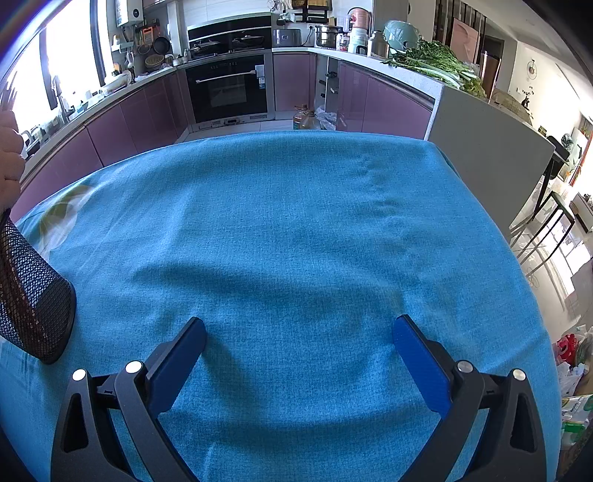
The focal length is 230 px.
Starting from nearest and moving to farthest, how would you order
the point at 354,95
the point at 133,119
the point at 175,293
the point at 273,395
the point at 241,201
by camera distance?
the point at 273,395 → the point at 175,293 → the point at 241,201 → the point at 354,95 → the point at 133,119

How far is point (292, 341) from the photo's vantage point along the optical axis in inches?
4.21

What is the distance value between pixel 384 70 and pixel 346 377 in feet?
2.34

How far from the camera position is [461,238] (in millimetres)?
142

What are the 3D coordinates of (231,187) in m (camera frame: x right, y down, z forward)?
(-0.055, -0.056, 0.174)

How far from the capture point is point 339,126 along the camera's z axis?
3.686 ft

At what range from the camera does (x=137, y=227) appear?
6.00 inches

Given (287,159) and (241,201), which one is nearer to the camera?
(241,201)

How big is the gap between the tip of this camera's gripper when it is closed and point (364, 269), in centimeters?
4.7

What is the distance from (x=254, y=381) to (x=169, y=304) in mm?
67

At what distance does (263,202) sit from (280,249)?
4.7 cm

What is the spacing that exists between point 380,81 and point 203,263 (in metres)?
0.73

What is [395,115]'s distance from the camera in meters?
0.49

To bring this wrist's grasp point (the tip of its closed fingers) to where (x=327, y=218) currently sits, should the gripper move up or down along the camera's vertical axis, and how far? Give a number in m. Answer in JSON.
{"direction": "up", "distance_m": 0.062}

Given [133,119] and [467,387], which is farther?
[133,119]

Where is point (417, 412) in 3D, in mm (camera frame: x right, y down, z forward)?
(59, 77, 81)

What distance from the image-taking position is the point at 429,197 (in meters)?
0.17

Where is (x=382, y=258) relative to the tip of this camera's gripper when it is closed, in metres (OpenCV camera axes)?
(0.051, -0.035, 0.005)

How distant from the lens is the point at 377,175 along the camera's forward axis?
0.602ft

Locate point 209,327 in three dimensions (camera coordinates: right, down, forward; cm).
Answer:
(-4.7, 3.8, 11.0)

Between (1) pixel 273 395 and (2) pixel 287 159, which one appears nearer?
(1) pixel 273 395

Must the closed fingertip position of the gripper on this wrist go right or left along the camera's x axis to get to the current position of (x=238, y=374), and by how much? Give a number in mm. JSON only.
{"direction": "left", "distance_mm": 30}

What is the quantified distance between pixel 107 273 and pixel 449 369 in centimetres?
21.3

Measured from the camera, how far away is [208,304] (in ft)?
0.39

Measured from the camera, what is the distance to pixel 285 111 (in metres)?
1.96

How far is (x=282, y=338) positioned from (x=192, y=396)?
5.6cm

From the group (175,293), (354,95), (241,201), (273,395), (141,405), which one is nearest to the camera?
(141,405)
